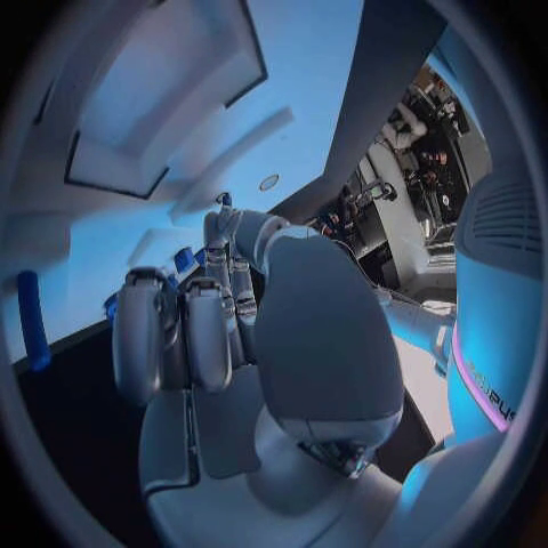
Estimate how far from the lens point <388, 168> is.
A. 185 cm
B. 373 cm
C. 91 cm
D. 45 cm
=> A. 185 cm
Can you tell how far point <293, 162> is from the camera?
A. 10 cm
B. 14 cm
=> B. 14 cm
Find how much deeper point <384, 147> is than point <273, 113> in this image.
A. 171 cm
B. 326 cm
=> A. 171 cm
depth from camera for point <377, 235>
A. 266 cm
B. 121 cm
=> B. 121 cm
Which has the larger distance to the camera, point <388, 151> or point <336, 220>?
A. point <388, 151>
B. point <336, 220>
=> A. point <388, 151>
